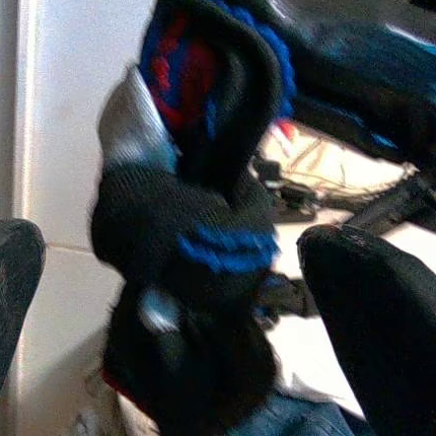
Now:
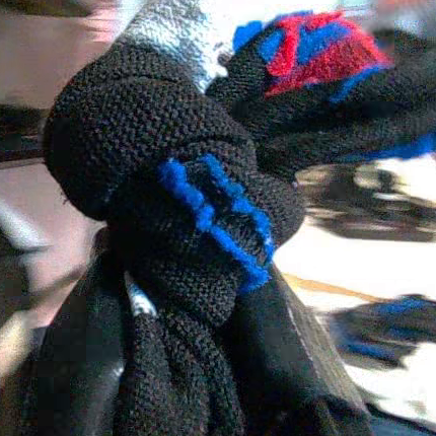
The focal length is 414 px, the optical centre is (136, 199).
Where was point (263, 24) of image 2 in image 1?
moved
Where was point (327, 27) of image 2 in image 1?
moved
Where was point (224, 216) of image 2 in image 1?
on the gripper
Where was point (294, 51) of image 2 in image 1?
moved
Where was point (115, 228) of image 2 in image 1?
on the gripper
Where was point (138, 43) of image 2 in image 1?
moved
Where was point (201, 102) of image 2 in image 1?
on the gripper
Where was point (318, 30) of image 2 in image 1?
moved
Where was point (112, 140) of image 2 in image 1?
moved
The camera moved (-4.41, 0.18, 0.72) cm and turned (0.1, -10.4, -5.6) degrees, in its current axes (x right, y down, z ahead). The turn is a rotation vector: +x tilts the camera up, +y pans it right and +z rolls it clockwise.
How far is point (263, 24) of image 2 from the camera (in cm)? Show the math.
Same point in image 1: it moved, so can't triangulate
Depth ~ 8.2 cm
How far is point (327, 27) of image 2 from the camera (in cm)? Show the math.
Same point in image 1: it moved, so can't triangulate
Depth ~ 7.9 cm
